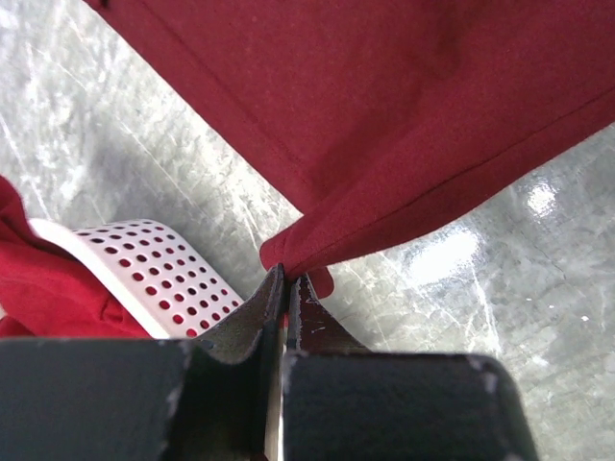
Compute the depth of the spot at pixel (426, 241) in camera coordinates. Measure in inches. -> Approximately 8.3in
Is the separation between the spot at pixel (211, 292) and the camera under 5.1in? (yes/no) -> No
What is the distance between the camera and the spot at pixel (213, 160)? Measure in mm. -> Approximately 254mm
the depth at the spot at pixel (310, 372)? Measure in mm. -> Approximately 32mm
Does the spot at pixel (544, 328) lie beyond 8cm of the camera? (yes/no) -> Yes
